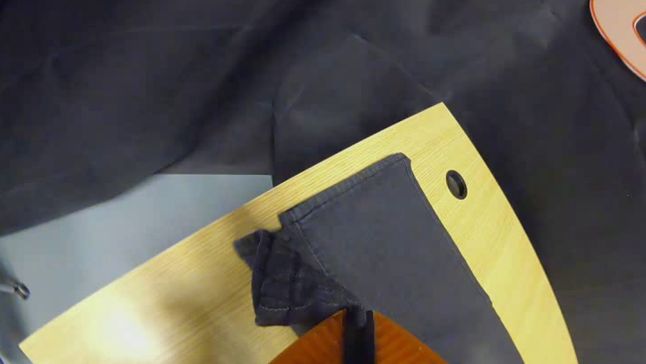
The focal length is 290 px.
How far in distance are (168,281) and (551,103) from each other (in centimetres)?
67.3

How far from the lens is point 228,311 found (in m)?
0.206

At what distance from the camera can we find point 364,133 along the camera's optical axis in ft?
2.695

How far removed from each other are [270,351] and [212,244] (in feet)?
0.378

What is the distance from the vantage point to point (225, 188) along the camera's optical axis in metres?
1.120

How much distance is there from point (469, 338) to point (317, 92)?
740 millimetres

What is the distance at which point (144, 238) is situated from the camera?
0.877 meters

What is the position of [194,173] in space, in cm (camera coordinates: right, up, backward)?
(-51.0, 4.3, -105.9)

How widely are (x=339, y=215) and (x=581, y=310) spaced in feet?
2.316

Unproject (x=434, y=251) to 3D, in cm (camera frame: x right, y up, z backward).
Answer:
(15.3, -10.9, -36.3)

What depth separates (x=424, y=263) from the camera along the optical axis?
1.126ft

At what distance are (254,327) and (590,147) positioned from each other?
627 mm

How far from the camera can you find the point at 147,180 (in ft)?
3.077

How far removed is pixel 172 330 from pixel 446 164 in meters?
0.490

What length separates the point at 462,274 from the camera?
14.55 inches

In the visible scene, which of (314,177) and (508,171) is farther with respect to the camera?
(508,171)

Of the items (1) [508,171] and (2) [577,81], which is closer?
(2) [577,81]

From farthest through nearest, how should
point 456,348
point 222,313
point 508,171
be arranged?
point 508,171, point 456,348, point 222,313

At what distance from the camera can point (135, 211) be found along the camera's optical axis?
0.887 metres

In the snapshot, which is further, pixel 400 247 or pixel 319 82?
pixel 319 82

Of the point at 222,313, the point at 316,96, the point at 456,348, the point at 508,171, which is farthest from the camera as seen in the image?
the point at 316,96

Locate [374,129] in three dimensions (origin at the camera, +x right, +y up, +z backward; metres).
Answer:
(0.143, 0.172, -0.799)

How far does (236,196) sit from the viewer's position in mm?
1139
